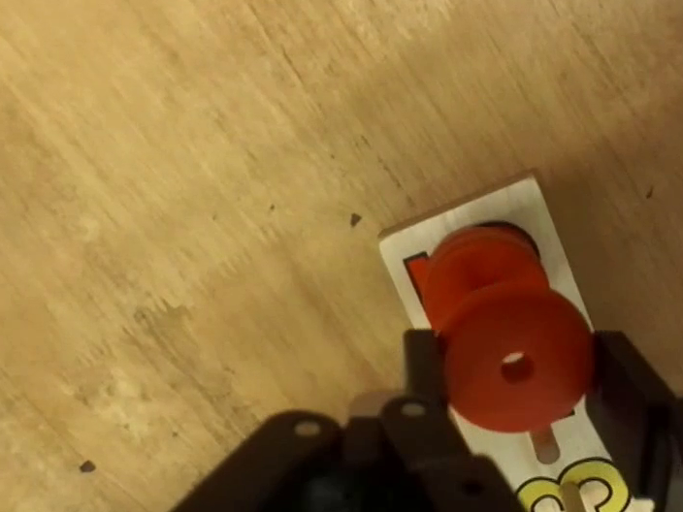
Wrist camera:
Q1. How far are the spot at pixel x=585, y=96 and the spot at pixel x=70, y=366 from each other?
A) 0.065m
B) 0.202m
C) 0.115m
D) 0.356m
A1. B)

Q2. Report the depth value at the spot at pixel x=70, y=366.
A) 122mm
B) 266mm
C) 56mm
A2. B)

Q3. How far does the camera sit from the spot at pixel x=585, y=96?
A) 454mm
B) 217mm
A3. B)

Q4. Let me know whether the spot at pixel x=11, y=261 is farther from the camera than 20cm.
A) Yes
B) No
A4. A)

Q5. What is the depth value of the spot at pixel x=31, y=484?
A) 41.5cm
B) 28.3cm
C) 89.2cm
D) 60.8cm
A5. B)

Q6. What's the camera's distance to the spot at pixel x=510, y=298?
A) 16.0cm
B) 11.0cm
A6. A)

